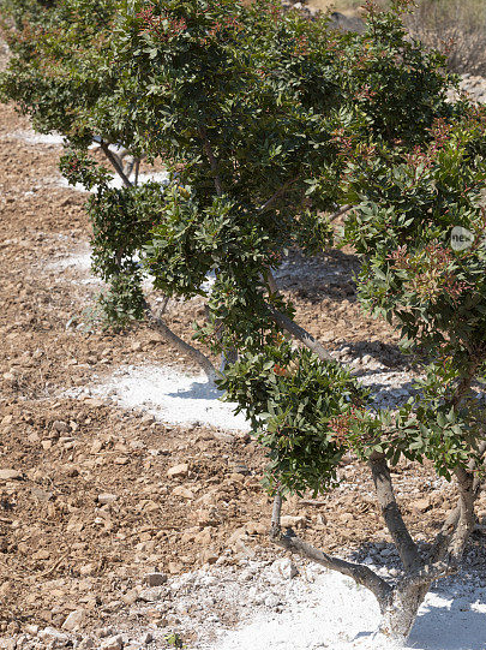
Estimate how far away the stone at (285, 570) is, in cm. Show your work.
Edges: (271, 569), (297, 569)
Actual span ~ 16.4 cm
Span in pixels = 297 - 271 = 26 px
Focal length ~ 870 px
Depth = focal length * actual span / span in pixels = 870 * 16.4 / 26 = 548.8 cm
